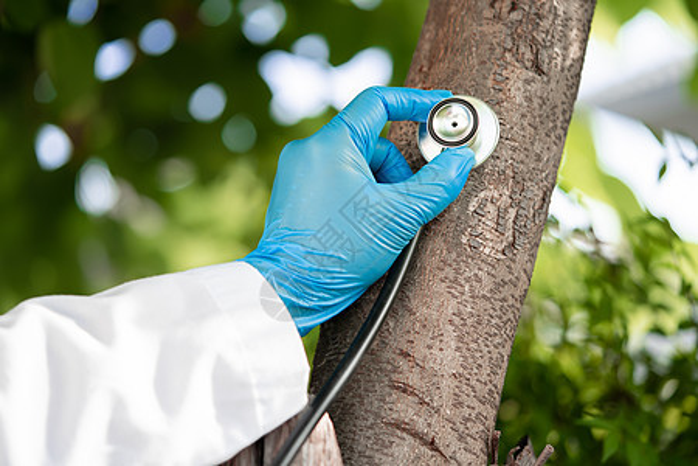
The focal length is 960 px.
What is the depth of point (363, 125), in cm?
54.7
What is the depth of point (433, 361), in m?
0.502
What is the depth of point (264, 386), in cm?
46.9
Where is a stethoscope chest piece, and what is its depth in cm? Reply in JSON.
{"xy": [459, 128], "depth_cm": 52.8}
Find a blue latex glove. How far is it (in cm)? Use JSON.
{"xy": [349, 205], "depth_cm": 51.5}
